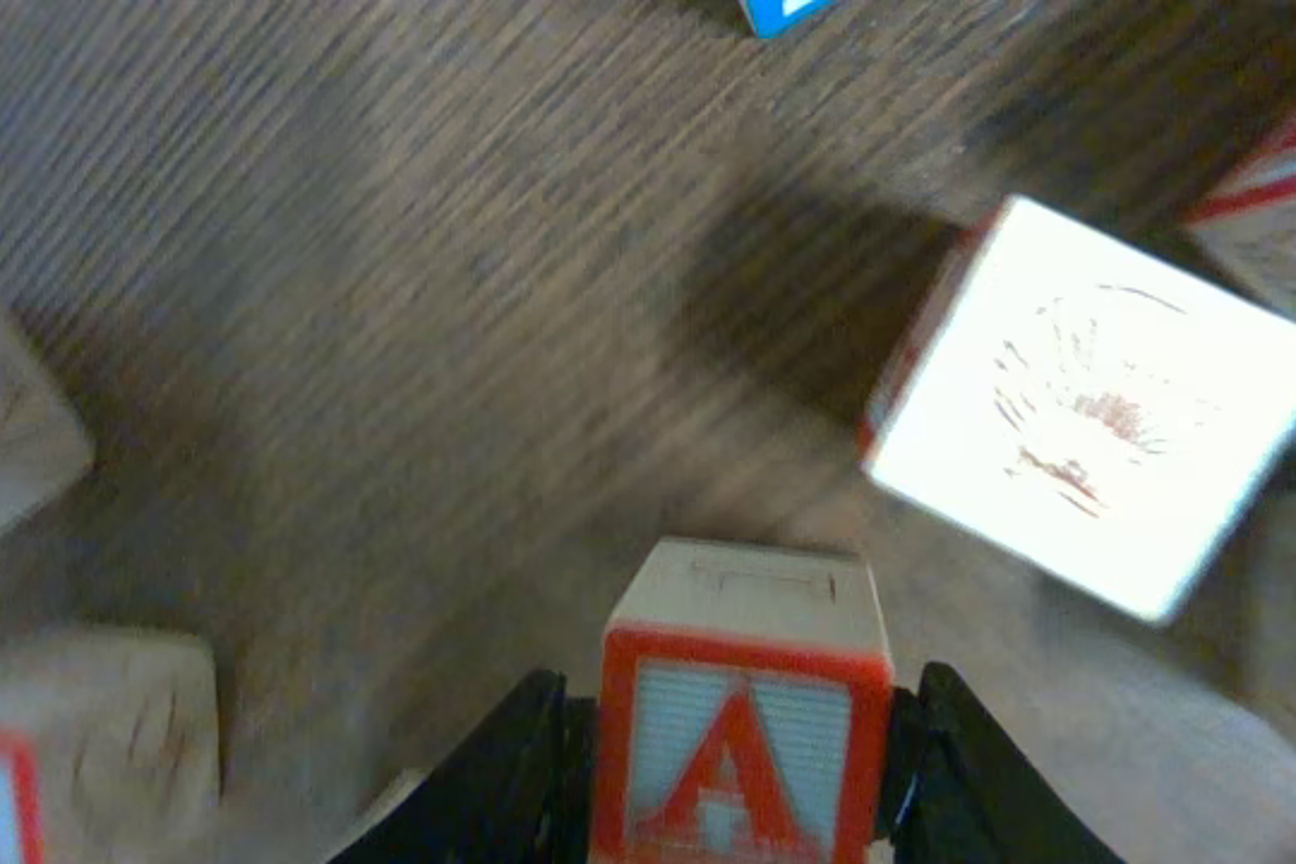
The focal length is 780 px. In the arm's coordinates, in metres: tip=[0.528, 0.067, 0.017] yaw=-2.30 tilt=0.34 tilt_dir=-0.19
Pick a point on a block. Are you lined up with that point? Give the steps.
Block: at (747, 682)
Spot straight below the gripper: (687, 715)
Gap right in the image ≈ 0.010 m
Gap up in the image ≈ 0.019 m
Image right, in the arm's axes = (cos(yaw), sin(yaw)) = (cos(-2.30), sin(-2.30)) = (-0.666, -0.746)
Image up, in the arm's axes = (-sin(yaw), cos(yaw)) = (0.746, -0.666)
Move = gap right × image right + gap up × image up = 0.010 × (-0.666, -0.746) + 0.019 × (0.746, -0.666) = (0.008, -0.020) m
Target = tip + move = (0.528, 0.067) + (0.008, -0.020) = (0.536, 0.047) m
Length of the move = √(0.008² + (-0.020)²) = 0.022 m
Lined up (within 0.02 m)? 0.022 ≥ 0.02, so no
